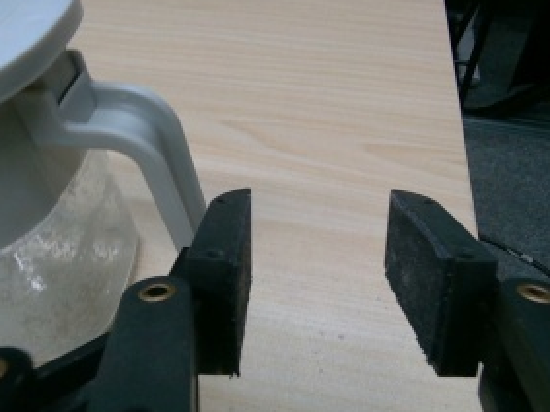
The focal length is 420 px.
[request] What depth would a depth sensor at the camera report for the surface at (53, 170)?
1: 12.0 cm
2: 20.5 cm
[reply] 1
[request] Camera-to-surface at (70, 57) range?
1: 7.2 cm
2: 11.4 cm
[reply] 2
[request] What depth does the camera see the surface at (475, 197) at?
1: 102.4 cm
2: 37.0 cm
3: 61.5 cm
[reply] 1
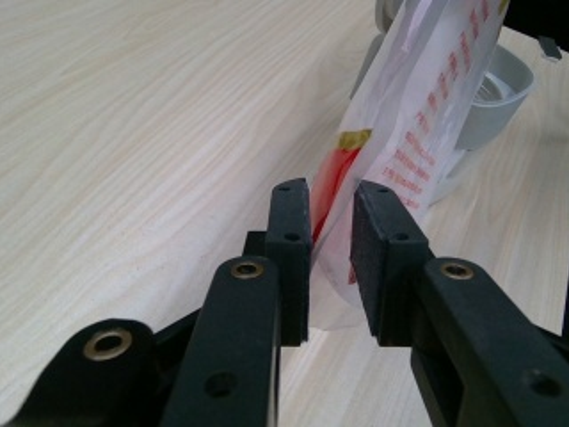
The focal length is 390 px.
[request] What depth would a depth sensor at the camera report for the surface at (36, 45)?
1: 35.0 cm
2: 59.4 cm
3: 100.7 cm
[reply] 1
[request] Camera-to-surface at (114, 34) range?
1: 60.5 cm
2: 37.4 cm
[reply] 2
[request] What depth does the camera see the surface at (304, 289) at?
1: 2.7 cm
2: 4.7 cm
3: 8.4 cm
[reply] 3
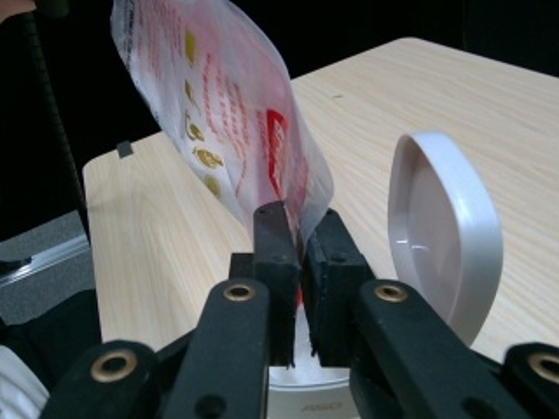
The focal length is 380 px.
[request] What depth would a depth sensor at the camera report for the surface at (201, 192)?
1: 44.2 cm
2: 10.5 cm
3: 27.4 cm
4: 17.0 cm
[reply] 1
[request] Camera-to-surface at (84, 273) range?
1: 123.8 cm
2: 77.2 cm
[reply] 1
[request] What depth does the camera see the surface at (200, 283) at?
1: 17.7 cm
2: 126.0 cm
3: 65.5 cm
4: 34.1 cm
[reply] 4
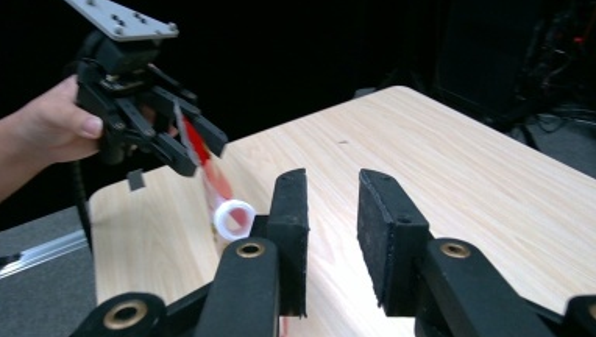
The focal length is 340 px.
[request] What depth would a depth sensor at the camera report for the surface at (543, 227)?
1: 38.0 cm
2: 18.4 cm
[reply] 1
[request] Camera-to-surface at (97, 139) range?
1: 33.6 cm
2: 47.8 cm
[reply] 1
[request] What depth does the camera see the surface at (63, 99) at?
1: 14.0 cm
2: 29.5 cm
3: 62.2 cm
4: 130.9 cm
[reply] 2
